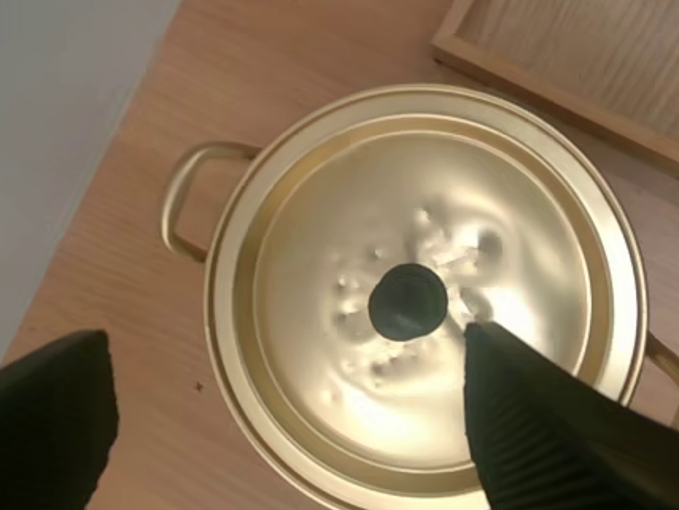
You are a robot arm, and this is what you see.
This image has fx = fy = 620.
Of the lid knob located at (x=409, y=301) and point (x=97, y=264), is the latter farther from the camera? yep
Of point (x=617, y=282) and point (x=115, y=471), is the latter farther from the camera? yep
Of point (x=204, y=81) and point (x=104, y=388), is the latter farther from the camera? nope
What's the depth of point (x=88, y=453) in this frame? Approximately 112 mm.
